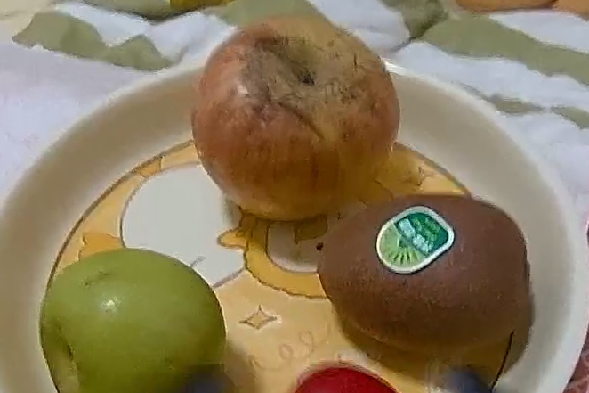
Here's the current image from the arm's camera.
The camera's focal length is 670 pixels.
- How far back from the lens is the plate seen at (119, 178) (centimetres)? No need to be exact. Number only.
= 26
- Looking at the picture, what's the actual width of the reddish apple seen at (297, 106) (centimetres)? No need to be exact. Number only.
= 7
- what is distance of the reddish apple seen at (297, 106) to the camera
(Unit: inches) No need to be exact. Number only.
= 8
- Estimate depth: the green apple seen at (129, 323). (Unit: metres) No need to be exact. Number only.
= 0.16
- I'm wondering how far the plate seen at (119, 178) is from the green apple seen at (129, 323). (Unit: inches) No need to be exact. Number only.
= 4
